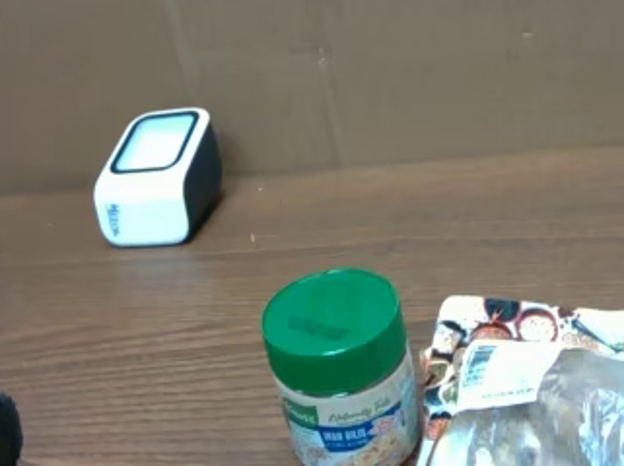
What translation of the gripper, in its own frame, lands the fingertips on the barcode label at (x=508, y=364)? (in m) right: 0.072 metres, down: 0.115 metres and forward: 0.153 metres
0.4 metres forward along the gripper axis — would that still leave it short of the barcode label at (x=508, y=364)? no
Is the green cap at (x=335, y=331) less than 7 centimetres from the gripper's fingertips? no
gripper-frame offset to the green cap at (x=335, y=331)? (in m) left: 0.005 metres, down: 0.100 metres and forward: 0.156 metres
